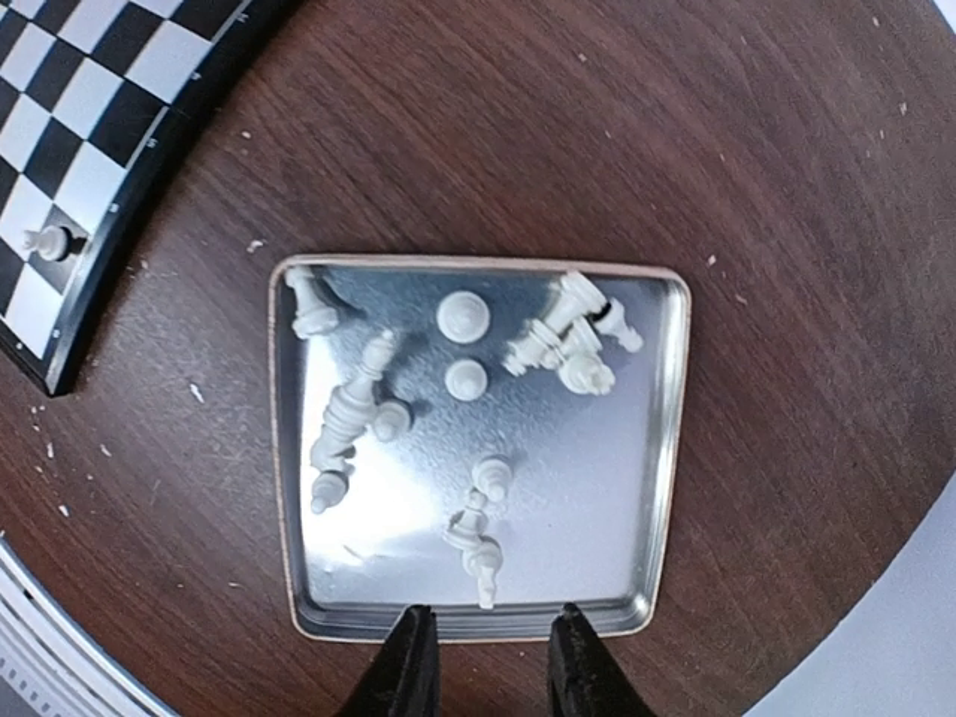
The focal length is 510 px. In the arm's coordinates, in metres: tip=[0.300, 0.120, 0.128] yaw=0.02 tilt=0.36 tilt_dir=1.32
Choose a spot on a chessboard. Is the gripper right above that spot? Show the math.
Chessboard: pixel (111, 82)
Spot straight below the gripper: (465, 468)
Error right in the picture ~ -0.158 m
Error up in the picture ~ 0.174 m
Picture right, in the arm's axes = (cos(yaw), sin(yaw)) = (cos(0.02), sin(0.02)) = (1.000, 0.020)
Picture up, in the arm's axes = (-sin(yaw), cos(yaw)) = (-0.020, 1.000)
Move = error right * picture right + error up * picture up = -0.158 * (1.000, 0.020) + 0.174 * (-0.020, 1.000) = (-0.161, 0.171) m
Goal = tip + move = (0.300, 0.120) + (-0.161, 0.171) = (0.139, 0.291) m
Length of the move = sqrt((-0.161)**2 + 0.171**2) = 0.235 m
Lined up (within 0.02 m)? 0.235 >= 0.02, so no
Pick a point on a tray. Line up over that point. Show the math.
Tray: pixel (578, 529)
Spot straight below the gripper: (465, 468)
Error right in the picture ~ 0.049 m
Error up in the picture ~ -0.032 m
Picture right, in the arm's axes = (cos(yaw), sin(yaw)) = (cos(0.02), sin(0.02)) = (1.000, 0.020)
Picture up, in the arm's axes = (-sin(yaw), cos(yaw)) = (-0.020, 1.000)
Move = error right * picture right + error up * picture up = 0.049 * (1.000, 0.020) + (-0.032) * (-0.020, 1.000) = (0.050, -0.031) m
Goal = tip + move = (0.300, 0.120) + (0.050, -0.031) = (0.350, 0.089) m
Length of the move = sqrt(0.050**2 + (-0.031)**2) = 0.059 m
Lined up before moving (within 0.02 m)? 0.059 >= 0.02, so no
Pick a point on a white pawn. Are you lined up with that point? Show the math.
White pawn: pixel (317, 320)
Spot straight below the gripper: (465, 468)
Error right in the picture ~ -0.055 m
Error up in the picture ~ 0.063 m
Picture right, in the arm's axes = (cos(yaw), sin(yaw)) = (cos(0.02), sin(0.02)) = (1.000, 0.020)
Picture up, in the arm's axes = (-sin(yaw), cos(yaw)) = (-0.020, 1.000)
Move = error right * picture right + error up * picture up = -0.055 * (1.000, 0.020) + 0.063 * (-0.020, 1.000) = (-0.056, 0.062) m
Goal = tip + move = (0.300, 0.120) + (-0.056, 0.062) = (0.244, 0.182) m
Length of the move = sqrt((-0.056)**2 + 0.062**2) = 0.084 m
Lined up (within 0.02 m)? 0.084 >= 0.02, so no
